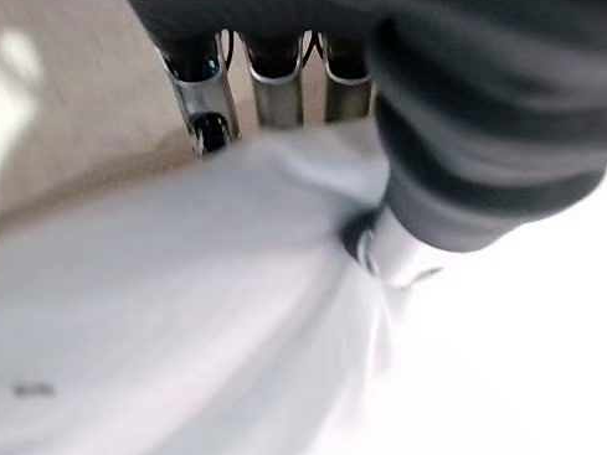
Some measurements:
> Let me know the depth of the spot at pixel [426, 58]. Measure in inches.
~3 in
> For this image, determine the depth of the spot at pixel [382, 52]. Measure in inches.
~3 in
> Determine the distance from the spot at pixel [571, 124] to the spot at pixel [423, 161]. Measure in inches.
~1 in
> For this image, determine the depth of the spot at pixel [440, 125]. Measure in inches.
~3 in
> What's the z-distance of the spot at pixel [412, 115] from the camera in inches?
~3 in
> please estimate depth for the spot at pixel [382, 51]
Measure in inches.
~3 in
> Along the viewing direction, how far away is the spot at pixel [423, 161] in inches?
~3 in
